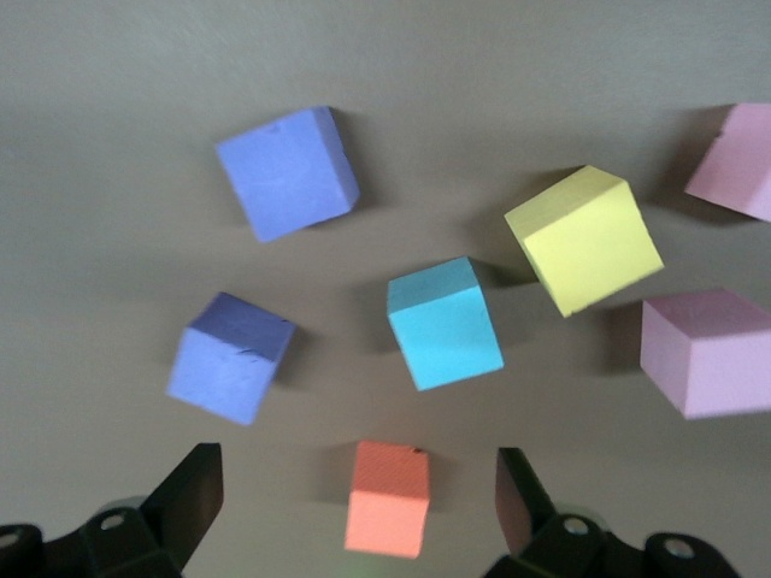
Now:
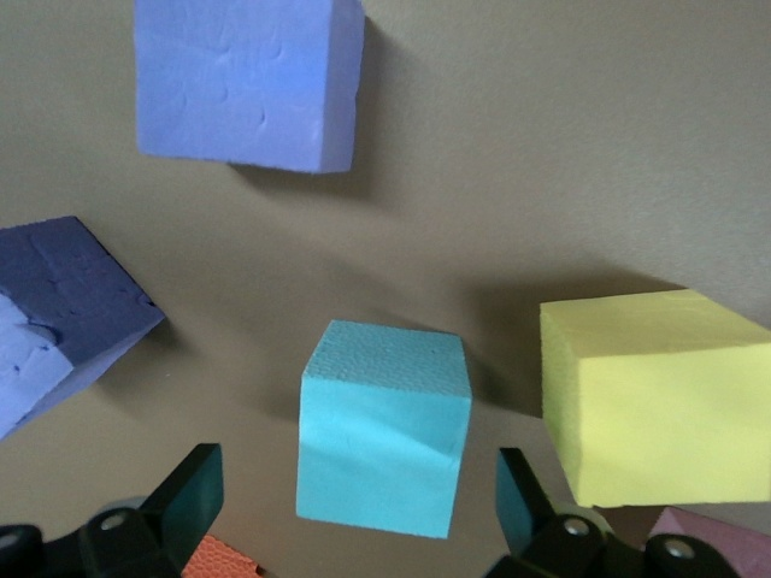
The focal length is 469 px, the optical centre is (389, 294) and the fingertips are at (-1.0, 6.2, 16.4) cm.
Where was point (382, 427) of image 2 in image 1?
[440, 321]
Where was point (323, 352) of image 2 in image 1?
[393, 298]
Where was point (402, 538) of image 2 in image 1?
[482, 378]
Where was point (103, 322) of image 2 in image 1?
[270, 338]
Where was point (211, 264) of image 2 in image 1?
[307, 283]
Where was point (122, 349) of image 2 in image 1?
[282, 351]
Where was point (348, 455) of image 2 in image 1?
[431, 345]
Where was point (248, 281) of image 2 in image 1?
[333, 282]
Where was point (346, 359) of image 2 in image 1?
[407, 297]
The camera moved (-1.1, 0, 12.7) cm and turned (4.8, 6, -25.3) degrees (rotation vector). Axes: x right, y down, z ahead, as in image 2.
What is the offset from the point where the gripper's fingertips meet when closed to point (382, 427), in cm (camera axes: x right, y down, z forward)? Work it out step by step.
In image 1: (440, 321)
Lens distortion: small
Corrected for the turn = (440, 321) rotated by (-4.8, -6, 25.3) degrees = (367, 368)
Parallax in y = 368 - 427 = -59 px
Pixels from centre = 368 - 294 = 74 px
Depth = (focal length × move down - pixels from centre × move ahead) / parallax = (469 × 0 - 74 × 12.7) / (-59) = (0 - 939.8) / (-59) = -939.8 / (-59) = 15.9 cm
Right of the camera = (x - centre x) × depth / focal length = (382 - 389) × 15.9 / 469 = -0.2 cm
Down from the camera = (y - centre y) × depth / focal length = (427 - 294) × 15.9 / 469 = 4.5 cm
From the fingertips = (right, down, depth) - fingertips = (-0.2, 4.5, 15.9) - (-1.0, 6.2, 16.4) = (0.8, -1.7, -0.5) cm
Between the fingers? maybe
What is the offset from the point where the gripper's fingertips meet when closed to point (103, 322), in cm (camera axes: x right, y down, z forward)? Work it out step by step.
In image 1: (270, 338)
Lens distortion: small
Corrected for the turn = (270, 338) rotated by (-4.8, -6, 25.3) degrees = (200, 310)
Parallax in x = 200 - 103 = 97 px
Pixels from centre = 200 - 389 = -189 px
Depth = (focal length × move right - pixels from centre × move ahead) / parallax = (469 × (-1.1) - (-189) × 12.7) / 97 = (-515.9 - (-2400.3)) / 97 = 1884.4 / 97 = 19.4 cm
Right of the camera ≈ -12.0 cm
Down from the camera ≈ 1.2 cm
From the fingertips = (right, down, depth) - fingertips = (-12.0, 1.2, 19.4) - (-1.0, 6.2, 16.4) = (-11.0, -5.0, 3.0) cm
Between the fingers? no
